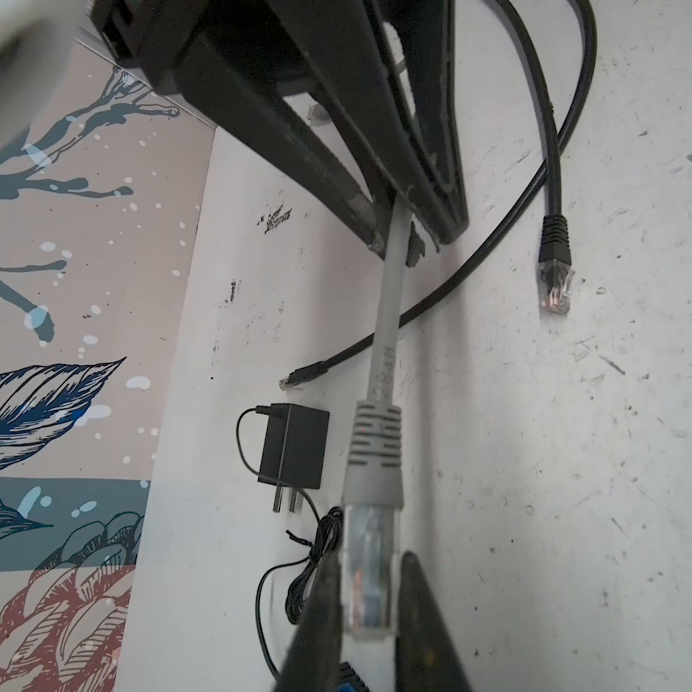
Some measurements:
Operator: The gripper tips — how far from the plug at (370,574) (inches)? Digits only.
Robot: 0.6
